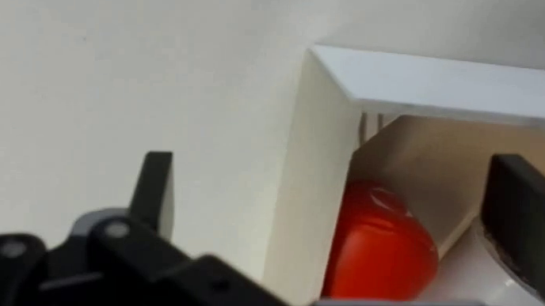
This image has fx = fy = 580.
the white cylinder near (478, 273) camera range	11.3 inches.
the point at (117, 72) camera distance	9.1 inches.
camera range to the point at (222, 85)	9.5 inches.
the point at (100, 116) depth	9.3 inches.
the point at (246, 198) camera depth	10.5 inches.
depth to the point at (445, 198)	11.1 inches.
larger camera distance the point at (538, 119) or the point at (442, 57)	The point at (442, 57).
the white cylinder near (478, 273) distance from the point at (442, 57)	4.2 inches.
